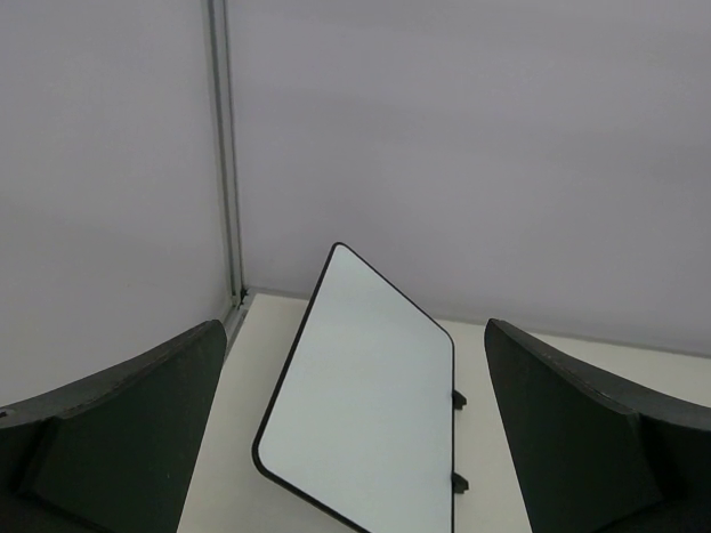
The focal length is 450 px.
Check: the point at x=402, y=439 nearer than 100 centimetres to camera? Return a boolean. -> true
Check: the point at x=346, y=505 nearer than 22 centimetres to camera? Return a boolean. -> false
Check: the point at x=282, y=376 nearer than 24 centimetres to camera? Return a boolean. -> false
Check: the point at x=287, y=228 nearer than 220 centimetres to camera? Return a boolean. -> true
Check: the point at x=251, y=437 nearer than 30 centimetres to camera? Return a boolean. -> false
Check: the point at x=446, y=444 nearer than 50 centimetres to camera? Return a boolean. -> false
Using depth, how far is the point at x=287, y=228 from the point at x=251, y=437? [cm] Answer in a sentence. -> The real-world distance between the point at x=287, y=228 and the point at x=251, y=437 is approximately 41.7 centimetres.
